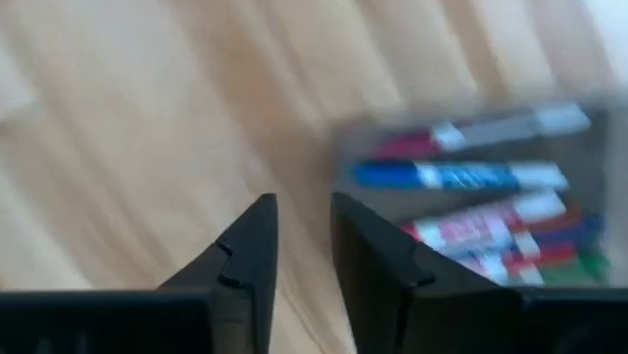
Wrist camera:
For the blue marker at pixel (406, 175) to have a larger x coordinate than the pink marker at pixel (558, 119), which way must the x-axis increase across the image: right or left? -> Left
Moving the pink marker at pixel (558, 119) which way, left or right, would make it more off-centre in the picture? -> Right
